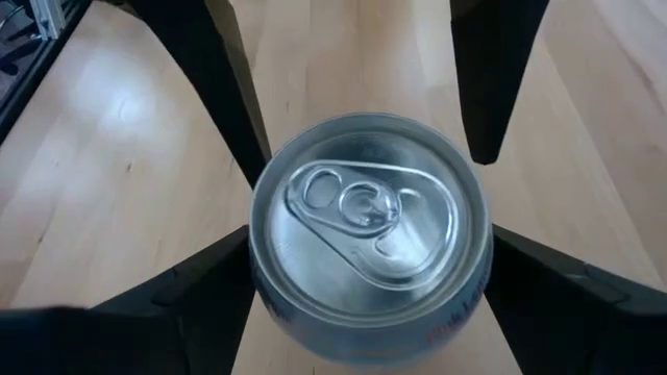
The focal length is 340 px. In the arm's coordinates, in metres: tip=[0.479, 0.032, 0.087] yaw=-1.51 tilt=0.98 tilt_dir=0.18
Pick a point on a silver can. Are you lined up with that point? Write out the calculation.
Silver can: pixel (371, 243)
Where the gripper would land, going straight down: (368, 245)
Gap right in the image: about 0.002 m
Gap up in the image: about -0.012 m
Image right, in the arm's axes = (cos(yaw), sin(yaw)) = (cos(-1.51), sin(-1.51)) = (0.061, -0.998)
Image up, in the arm's axes = (-sin(yaw), cos(yaw)) = (0.998, 0.061)
Move = gap right * image right + gap up * image up = 0.002 * (0.061, -0.998) + (-0.012) * (0.998, 0.061) = (-0.012, -0.003) m
Goal = tip + move = (0.479, 0.032) + (-0.012, -0.003) = (0.467, 0.029) m
Length of the move = sqrt((-0.012)^2 + (-0.003)^2) = 0.012 m
Lined up (within 0.02 m)? 0.012 < 0.02, so yes
